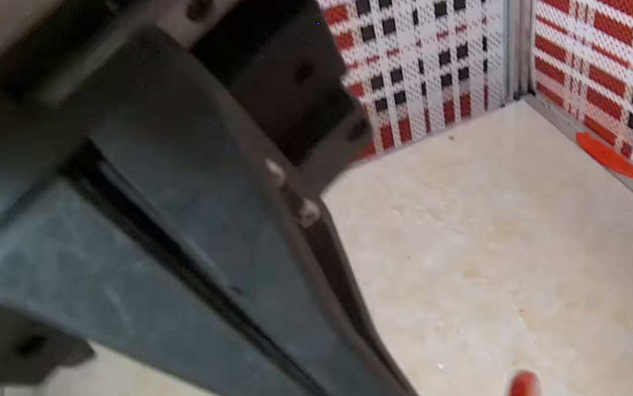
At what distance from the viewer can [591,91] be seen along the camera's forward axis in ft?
2.212

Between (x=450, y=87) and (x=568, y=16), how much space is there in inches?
7.93

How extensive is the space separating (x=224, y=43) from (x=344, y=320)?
2.45 inches

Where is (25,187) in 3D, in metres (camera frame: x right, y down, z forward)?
(-0.043, -0.001, 0.095)

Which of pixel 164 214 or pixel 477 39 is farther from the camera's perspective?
pixel 477 39

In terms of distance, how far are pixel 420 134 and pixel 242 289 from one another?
0.768m

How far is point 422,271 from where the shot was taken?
0.568m

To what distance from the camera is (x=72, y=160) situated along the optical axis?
0.097 meters

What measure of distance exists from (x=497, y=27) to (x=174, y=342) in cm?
78.4

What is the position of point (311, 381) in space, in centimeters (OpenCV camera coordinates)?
(0.0, 3.0, 9.0)

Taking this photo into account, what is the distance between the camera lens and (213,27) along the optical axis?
4.72 inches

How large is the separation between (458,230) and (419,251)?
5.4 cm

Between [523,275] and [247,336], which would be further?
[523,275]

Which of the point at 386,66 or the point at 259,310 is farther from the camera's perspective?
the point at 386,66

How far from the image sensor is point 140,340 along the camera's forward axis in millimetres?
92

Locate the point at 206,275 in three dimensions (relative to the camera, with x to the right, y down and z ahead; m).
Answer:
(-0.017, 0.012, 0.092)

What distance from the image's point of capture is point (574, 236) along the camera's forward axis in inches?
21.36

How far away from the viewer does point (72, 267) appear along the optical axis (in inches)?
3.68

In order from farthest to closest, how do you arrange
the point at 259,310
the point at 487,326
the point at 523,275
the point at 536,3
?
the point at 536,3
the point at 523,275
the point at 487,326
the point at 259,310

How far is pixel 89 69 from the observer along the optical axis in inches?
4.19

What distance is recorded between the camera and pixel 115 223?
0.093m

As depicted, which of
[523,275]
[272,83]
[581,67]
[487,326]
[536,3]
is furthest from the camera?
[536,3]
